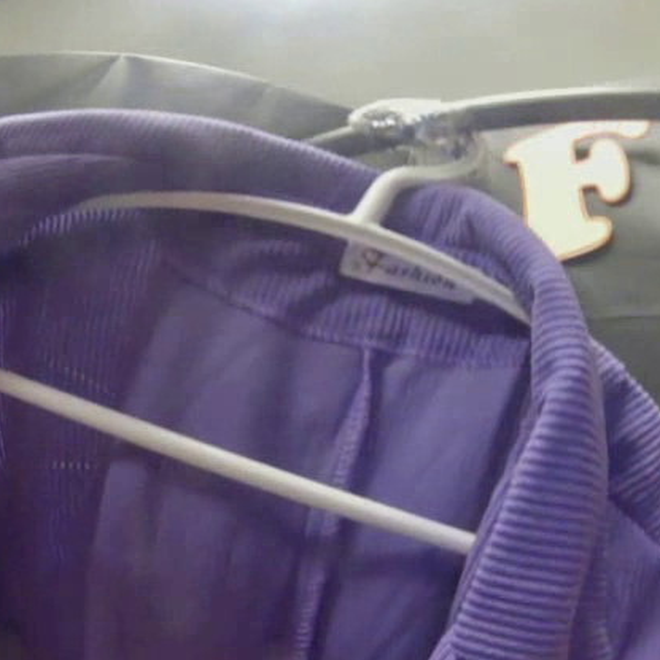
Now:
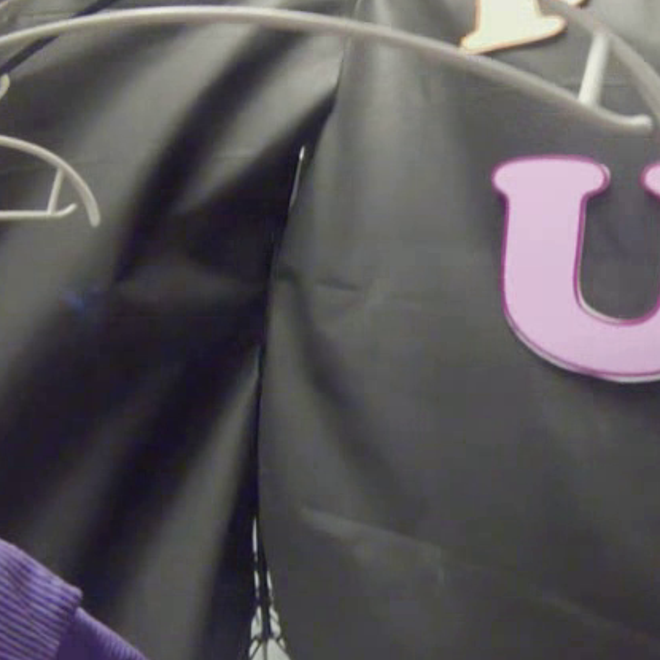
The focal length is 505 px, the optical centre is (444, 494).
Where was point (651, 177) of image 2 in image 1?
out of view
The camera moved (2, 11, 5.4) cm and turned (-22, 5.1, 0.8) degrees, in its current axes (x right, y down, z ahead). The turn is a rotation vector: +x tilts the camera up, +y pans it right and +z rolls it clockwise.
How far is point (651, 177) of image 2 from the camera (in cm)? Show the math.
In image 1: out of view, so can't triangulate
Depth ~ 39.7 cm
